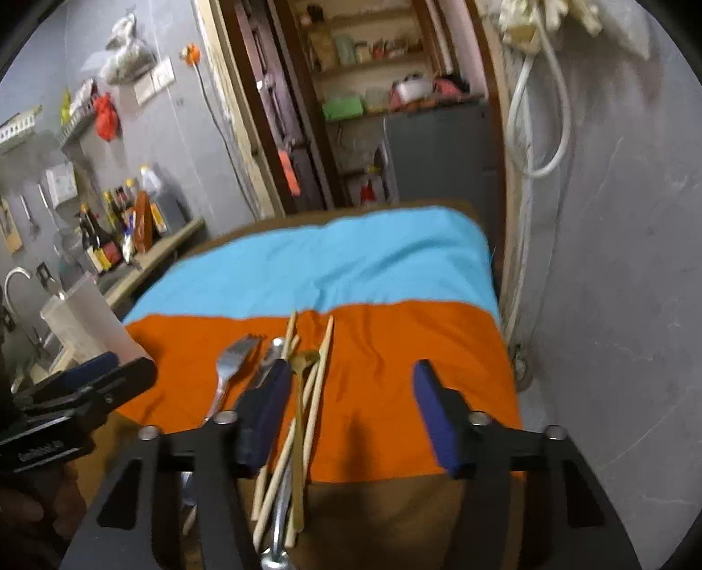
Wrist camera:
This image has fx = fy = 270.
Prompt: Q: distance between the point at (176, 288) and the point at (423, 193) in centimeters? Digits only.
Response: 94.3

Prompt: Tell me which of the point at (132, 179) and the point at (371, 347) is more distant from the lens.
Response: point at (132, 179)

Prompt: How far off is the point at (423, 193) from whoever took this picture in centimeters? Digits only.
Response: 102.2

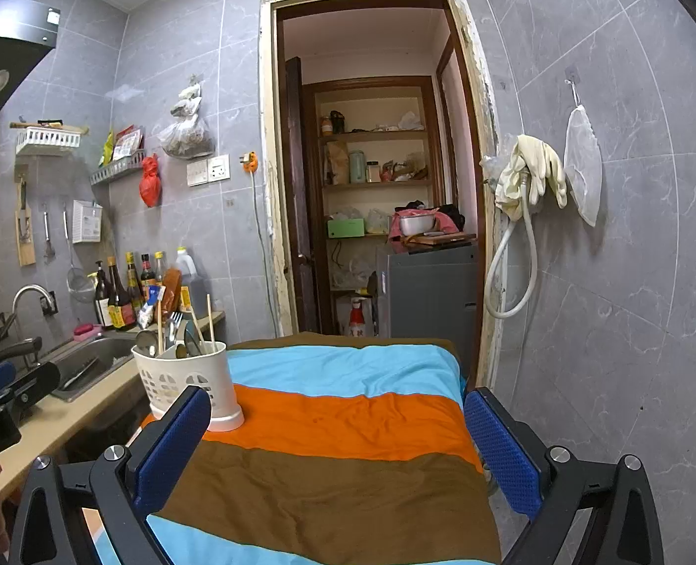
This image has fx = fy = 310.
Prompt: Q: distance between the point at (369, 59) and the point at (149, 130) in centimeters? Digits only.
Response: 176.4

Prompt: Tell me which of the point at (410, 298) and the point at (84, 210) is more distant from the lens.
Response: point at (410, 298)

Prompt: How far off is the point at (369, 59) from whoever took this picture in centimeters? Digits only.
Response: 188.5

